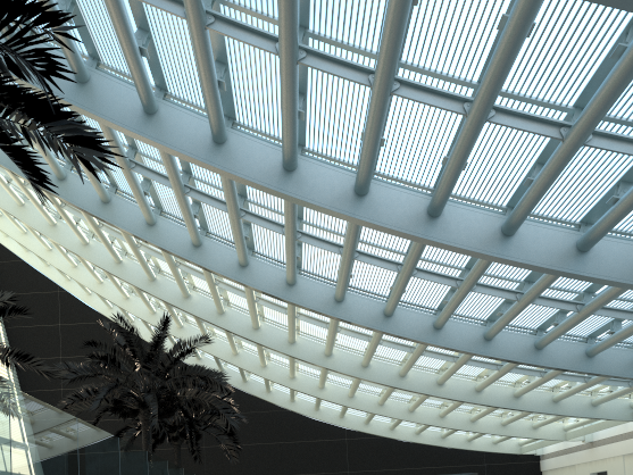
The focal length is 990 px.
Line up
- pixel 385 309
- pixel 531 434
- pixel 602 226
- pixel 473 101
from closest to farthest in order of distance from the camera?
pixel 473 101, pixel 602 226, pixel 385 309, pixel 531 434

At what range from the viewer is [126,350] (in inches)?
1018

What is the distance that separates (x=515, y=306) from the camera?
1601cm

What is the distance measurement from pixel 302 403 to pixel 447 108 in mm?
27283

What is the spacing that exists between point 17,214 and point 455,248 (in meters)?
15.7

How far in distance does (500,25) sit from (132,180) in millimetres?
9261

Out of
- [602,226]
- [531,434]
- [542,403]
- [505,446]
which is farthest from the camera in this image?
[505,446]

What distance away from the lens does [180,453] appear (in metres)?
33.1

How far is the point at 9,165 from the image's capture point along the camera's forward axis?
759 inches

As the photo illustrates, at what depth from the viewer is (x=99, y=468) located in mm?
12638

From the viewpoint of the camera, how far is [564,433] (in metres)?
30.1

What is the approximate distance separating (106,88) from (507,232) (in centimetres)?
538

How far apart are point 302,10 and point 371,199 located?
3452mm

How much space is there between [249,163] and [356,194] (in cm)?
141

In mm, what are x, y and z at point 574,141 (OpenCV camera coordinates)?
(2431, -873, 9782)

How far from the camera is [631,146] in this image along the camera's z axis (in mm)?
9941

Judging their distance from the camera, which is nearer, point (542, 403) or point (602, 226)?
point (602, 226)

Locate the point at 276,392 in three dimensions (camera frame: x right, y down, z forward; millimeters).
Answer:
(-1465, 5673, 36311)

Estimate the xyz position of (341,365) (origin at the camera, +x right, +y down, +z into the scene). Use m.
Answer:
(0.62, 3.13, 24.45)

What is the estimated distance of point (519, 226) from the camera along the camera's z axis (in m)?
12.4

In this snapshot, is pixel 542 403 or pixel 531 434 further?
pixel 531 434

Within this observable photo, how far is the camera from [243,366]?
30476mm

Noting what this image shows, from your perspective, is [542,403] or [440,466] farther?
[440,466]
